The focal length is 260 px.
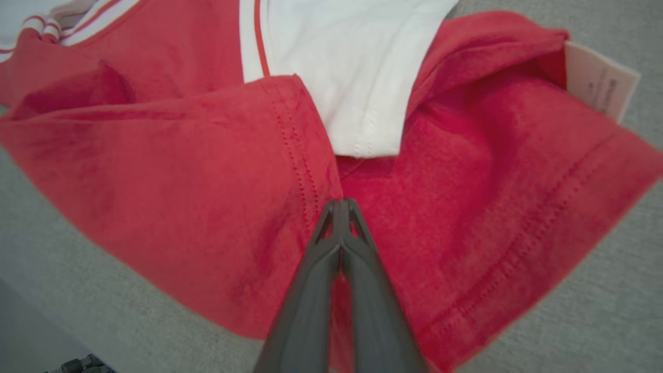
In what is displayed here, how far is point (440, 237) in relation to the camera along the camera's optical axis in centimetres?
11.7

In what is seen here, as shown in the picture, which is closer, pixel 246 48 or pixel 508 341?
pixel 508 341

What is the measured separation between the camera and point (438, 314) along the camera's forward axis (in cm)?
10.7

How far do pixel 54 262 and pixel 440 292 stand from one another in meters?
0.23

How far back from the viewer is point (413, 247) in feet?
0.39

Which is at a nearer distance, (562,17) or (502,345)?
(502,345)

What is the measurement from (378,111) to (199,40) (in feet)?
0.41

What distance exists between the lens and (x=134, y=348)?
138 mm

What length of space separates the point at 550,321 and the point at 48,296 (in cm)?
28.2

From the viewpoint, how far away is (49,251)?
0.16m

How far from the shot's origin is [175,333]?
13.3cm

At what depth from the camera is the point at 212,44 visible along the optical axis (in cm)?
15.4

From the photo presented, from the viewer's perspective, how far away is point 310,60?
0.13 meters

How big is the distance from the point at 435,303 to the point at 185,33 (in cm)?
20.3

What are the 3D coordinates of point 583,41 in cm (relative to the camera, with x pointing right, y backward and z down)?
(14.4, -13.8, -8.3)

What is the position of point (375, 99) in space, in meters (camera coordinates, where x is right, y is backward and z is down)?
(0.019, -0.110, -0.037)

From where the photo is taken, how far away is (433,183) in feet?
0.40

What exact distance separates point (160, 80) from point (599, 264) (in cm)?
24.5

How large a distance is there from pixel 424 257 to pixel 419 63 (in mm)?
84

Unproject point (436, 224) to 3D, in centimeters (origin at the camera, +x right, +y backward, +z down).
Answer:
(4.9, -11.9, 1.8)

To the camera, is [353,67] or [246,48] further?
[246,48]
